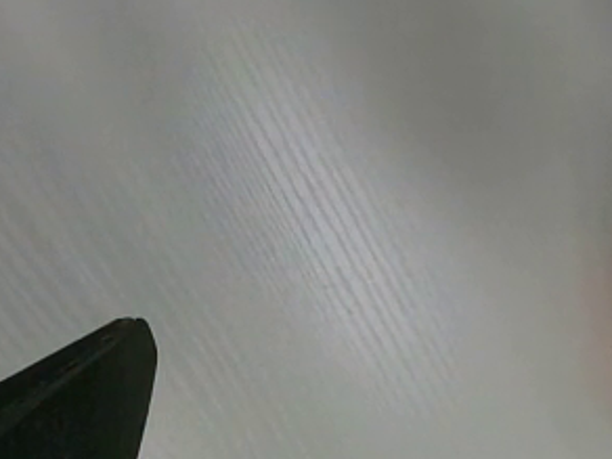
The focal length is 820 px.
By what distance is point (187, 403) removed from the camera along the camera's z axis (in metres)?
0.290

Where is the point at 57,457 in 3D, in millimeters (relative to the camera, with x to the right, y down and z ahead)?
(-33, 31, 112)

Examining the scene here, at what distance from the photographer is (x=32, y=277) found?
0.272m

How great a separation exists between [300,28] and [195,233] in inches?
3.36

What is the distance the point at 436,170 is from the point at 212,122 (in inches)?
3.64

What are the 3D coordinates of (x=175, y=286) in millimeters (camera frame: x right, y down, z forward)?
(-45, 20, 288)

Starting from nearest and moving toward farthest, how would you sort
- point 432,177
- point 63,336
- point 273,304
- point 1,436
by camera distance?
1. point 1,436
2. point 63,336
3. point 273,304
4. point 432,177

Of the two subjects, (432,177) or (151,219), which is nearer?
(151,219)

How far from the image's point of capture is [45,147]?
0.896 feet

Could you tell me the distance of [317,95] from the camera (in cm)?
30.7

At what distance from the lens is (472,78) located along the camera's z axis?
0.332 meters

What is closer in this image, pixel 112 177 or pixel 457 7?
pixel 112 177

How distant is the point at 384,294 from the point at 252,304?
0.053 meters

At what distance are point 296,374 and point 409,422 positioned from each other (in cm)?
5.3

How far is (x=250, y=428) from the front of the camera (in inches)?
11.73

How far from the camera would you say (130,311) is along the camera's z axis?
283 mm

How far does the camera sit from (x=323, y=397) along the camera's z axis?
1.012 feet

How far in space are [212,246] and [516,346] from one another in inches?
5.41

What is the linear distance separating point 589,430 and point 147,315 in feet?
0.664

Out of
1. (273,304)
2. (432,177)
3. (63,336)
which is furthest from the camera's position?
(432,177)

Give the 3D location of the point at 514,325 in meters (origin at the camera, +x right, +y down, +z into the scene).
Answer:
(0.088, 0.041, 0.339)

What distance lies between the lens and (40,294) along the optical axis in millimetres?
273
